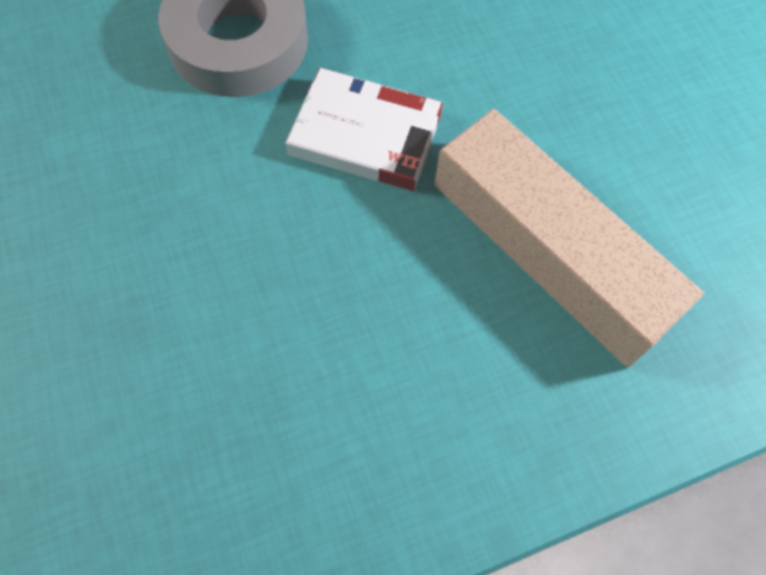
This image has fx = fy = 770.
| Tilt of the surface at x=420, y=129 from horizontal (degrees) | 0 |
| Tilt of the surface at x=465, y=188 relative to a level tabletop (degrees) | 90 |
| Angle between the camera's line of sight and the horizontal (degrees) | 68 |
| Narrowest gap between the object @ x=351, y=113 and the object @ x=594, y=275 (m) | 0.008 |
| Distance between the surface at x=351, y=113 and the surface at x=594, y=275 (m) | 0.129 |
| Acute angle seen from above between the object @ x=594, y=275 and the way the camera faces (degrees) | 45 |
